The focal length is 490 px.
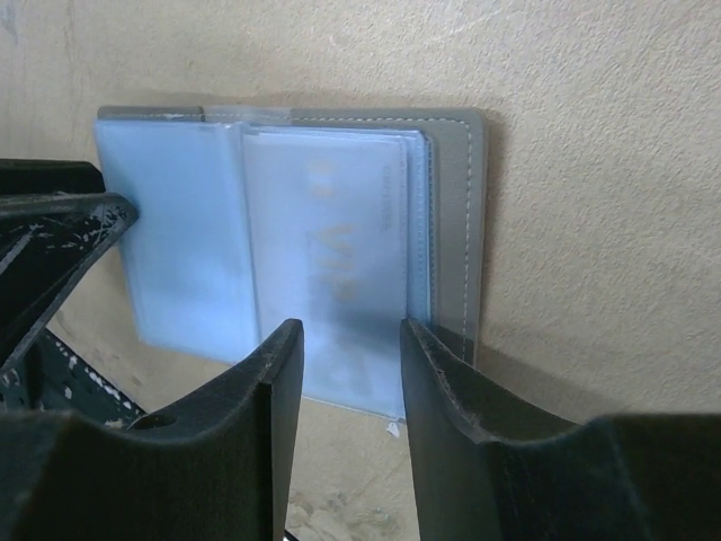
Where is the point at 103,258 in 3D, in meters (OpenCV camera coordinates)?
(-0.130, -0.006, 0.246)

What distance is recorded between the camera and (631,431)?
3.3 centimetres

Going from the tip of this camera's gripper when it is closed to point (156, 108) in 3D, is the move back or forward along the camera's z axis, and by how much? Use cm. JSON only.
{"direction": "forward", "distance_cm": 4.0}

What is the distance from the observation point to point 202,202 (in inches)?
6.80

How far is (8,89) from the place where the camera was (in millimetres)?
245

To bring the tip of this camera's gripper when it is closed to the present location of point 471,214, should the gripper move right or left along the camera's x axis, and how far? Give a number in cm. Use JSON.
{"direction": "right", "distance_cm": 3.2}

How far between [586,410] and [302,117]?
117mm

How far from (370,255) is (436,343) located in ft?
0.124

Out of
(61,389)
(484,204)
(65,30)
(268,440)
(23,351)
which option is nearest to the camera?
(268,440)

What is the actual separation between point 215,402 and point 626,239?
99 mm

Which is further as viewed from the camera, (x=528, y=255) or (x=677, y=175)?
(x=528, y=255)

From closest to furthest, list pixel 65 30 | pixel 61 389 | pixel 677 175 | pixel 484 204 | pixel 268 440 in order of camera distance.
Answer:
1. pixel 268 440
2. pixel 677 175
3. pixel 484 204
4. pixel 65 30
5. pixel 61 389

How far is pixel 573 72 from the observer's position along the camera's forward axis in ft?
0.367

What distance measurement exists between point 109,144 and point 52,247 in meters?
0.044

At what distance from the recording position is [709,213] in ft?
0.349

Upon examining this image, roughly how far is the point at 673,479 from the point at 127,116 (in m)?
0.199

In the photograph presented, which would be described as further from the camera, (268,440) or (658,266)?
(658,266)

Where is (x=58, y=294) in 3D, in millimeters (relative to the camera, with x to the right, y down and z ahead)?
(-109, 9, 174)

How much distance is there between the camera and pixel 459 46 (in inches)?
4.87

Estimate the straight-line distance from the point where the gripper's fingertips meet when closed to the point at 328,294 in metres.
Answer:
0.015

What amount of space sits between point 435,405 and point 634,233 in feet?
0.221

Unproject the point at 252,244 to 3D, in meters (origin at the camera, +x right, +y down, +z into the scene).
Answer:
(-0.037, -0.009, 0.167)

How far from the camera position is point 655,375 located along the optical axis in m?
0.122

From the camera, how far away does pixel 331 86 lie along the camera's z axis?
0.146m

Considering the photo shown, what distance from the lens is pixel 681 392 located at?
4.72 inches

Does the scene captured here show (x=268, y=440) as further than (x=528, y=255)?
No

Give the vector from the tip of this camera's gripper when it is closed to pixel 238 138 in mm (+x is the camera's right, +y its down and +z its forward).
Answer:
(-36, -60, 6)
